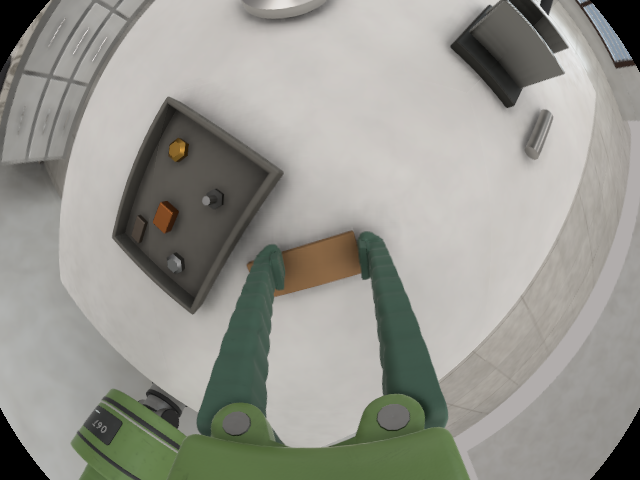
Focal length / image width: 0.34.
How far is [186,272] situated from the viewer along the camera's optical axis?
256 millimetres

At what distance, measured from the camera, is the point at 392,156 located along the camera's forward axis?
220 mm

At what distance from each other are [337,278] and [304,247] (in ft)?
0.171

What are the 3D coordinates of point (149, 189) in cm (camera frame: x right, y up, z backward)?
(-23.1, 6.8, -22.6)

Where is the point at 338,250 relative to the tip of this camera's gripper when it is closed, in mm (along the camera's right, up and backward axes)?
(20, 7, -4)

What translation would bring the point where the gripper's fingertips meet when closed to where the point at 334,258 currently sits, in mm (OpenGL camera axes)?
(15, -2, -6)

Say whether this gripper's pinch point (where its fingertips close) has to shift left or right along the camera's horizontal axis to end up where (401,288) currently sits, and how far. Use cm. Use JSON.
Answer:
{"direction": "right", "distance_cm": 4.7}

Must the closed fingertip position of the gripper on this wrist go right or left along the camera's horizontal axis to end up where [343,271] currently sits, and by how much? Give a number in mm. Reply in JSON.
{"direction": "right", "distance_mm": 26}

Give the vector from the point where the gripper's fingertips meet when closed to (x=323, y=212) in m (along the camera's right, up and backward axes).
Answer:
(0.003, 0.049, -0.005)

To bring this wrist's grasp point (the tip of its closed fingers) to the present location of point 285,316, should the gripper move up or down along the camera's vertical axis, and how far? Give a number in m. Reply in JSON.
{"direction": "down", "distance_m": 0.083}

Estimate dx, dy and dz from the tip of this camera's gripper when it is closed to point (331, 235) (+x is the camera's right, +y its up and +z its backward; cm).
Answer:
(1.2, 2.4, -1.2)

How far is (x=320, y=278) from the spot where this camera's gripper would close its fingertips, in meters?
0.029

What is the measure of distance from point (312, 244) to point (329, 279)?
0.149ft

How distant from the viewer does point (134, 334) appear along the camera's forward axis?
308 mm

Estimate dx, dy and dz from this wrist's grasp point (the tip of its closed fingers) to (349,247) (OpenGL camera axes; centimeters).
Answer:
(3.2, 1.0, -0.3)

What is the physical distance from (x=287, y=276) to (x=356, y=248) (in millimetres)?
85

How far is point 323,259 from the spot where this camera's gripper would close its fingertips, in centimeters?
0.8

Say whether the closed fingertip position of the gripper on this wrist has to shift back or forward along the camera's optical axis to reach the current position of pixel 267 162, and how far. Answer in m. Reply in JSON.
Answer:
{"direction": "back", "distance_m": 0.035}

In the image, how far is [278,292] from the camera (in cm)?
25.2

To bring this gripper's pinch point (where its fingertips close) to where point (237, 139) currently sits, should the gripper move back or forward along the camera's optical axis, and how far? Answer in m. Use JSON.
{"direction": "back", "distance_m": 0.023}
